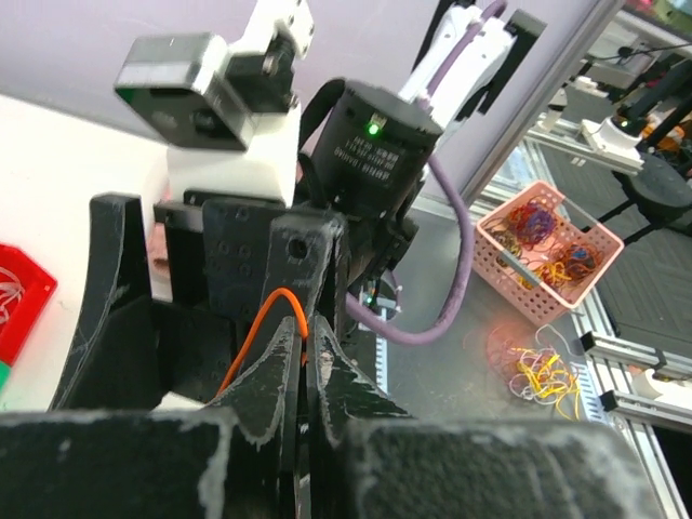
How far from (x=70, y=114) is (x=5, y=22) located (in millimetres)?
169

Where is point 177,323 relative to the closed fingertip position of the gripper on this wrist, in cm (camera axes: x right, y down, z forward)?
(-6.2, 1.0, 5.7)

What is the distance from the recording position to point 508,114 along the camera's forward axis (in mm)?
839

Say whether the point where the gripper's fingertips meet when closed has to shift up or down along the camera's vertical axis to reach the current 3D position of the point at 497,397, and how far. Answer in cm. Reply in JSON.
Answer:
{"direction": "down", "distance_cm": 18.7}

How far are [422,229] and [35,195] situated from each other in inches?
25.81

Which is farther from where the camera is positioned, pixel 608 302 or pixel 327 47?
pixel 608 302

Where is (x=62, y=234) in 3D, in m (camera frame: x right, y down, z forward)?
(-0.399, -0.036, 0.624)

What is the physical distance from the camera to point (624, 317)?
2.378 meters

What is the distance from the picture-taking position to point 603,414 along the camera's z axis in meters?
0.767

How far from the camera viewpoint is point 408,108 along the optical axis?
0.231 meters

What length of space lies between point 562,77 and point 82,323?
81.8cm

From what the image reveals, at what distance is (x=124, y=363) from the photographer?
190mm

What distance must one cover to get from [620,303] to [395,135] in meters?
2.608

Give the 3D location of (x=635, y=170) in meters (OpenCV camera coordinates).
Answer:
(0.842, -0.261, 1.427)

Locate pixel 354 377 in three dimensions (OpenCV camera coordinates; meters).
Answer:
(0.001, 0.023, 0.091)

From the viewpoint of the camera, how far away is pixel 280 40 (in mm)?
167

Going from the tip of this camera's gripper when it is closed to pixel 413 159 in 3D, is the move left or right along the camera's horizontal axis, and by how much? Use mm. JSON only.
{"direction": "right", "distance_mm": 46}

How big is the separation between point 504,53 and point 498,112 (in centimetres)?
46.3

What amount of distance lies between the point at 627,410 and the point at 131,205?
2.732 feet

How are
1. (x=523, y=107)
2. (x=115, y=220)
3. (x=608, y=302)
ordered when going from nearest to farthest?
(x=115, y=220), (x=523, y=107), (x=608, y=302)

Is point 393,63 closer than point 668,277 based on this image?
Yes

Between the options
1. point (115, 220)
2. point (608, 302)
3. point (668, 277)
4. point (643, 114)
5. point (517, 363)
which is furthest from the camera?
point (668, 277)

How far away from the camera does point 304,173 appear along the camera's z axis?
0.795 ft

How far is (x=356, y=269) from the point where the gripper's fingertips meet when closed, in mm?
116

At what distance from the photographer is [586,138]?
1408mm

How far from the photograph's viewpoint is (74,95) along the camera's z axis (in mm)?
826

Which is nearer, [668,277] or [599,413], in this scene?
[599,413]
